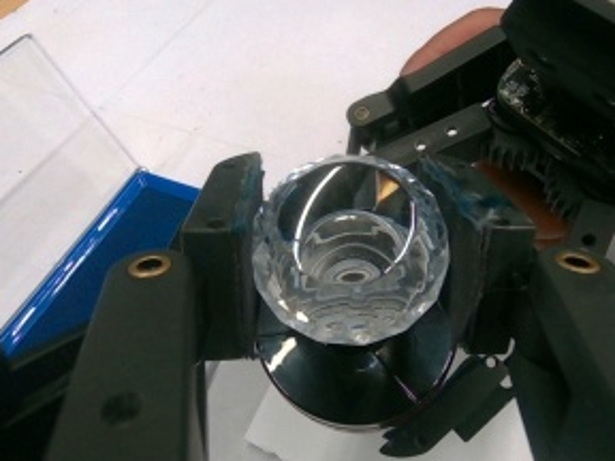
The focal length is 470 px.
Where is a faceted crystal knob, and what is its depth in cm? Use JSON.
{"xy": [349, 227], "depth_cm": 9.2}
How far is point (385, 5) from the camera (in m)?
0.397
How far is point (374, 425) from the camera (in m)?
0.101
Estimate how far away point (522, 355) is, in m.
0.078
